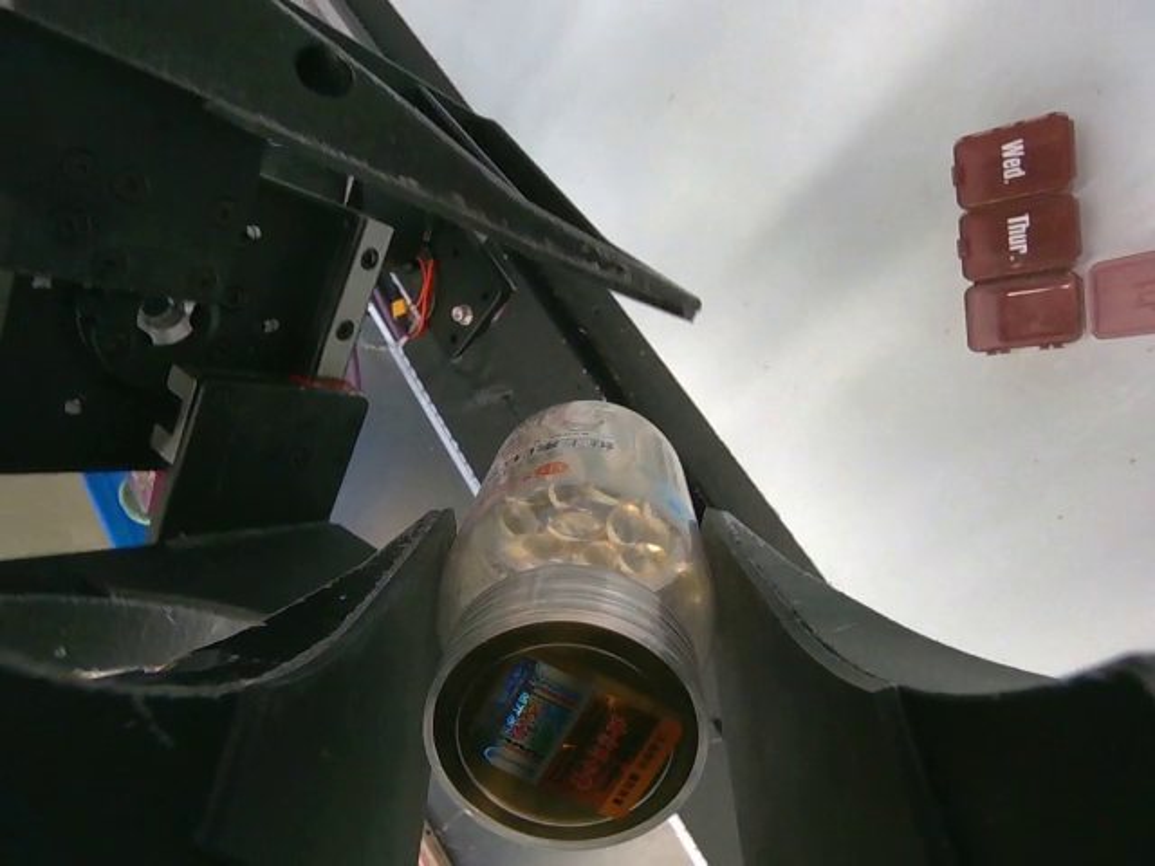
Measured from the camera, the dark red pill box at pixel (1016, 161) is 26 cm away.
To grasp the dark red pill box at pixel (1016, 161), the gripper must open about 3 cm.
